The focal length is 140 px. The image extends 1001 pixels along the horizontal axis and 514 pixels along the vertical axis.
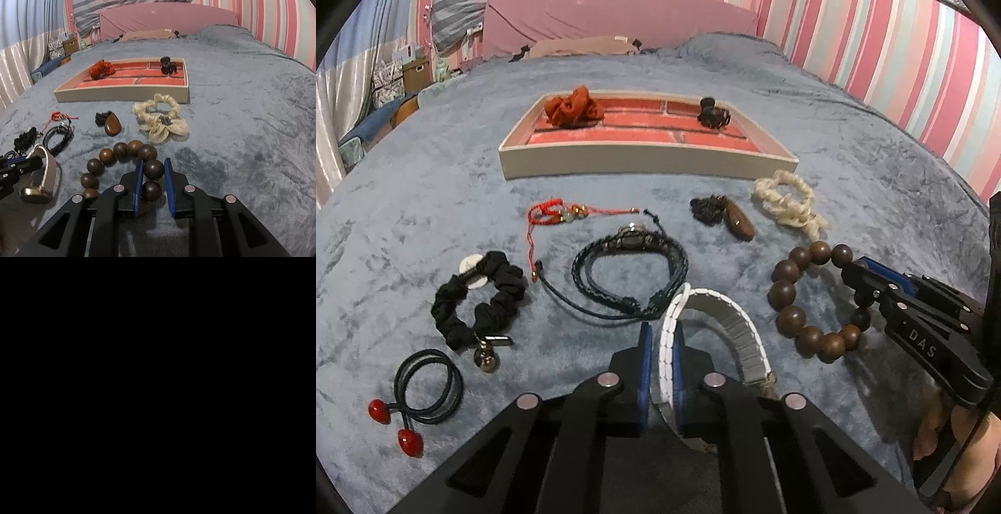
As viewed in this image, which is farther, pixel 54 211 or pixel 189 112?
pixel 189 112

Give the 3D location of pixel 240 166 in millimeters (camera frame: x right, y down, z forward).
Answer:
(105, 47, 145)

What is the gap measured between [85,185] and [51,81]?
0.606 meters

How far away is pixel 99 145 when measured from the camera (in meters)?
0.176

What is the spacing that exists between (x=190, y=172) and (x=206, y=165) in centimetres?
2.2

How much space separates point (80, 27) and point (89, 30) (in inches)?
6.89

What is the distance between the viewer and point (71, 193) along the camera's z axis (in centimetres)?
12.1

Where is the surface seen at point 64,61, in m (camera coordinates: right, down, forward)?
(-1.334, -0.976, 1.440)

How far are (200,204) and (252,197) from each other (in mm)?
109

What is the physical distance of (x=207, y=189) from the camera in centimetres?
12.9

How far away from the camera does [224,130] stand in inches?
7.55

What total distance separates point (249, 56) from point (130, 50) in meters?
0.712

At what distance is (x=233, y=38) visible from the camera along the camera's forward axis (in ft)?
2.438

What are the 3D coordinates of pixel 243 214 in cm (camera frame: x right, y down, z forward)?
(4.5, 4.4, 5.0)

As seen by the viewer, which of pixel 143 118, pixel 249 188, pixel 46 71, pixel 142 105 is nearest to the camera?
pixel 249 188

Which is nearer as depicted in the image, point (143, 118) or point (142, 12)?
point (143, 118)

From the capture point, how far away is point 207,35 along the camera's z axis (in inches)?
45.05

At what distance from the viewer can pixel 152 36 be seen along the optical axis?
4.393ft

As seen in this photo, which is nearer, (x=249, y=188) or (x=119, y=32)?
(x=249, y=188)

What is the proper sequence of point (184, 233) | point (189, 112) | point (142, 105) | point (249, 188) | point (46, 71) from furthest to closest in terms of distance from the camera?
point (46, 71), point (189, 112), point (142, 105), point (249, 188), point (184, 233)

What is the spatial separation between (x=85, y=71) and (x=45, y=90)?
0.647 ft

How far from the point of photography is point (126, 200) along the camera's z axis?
0.224 ft

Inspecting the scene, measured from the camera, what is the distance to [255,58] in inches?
18.44
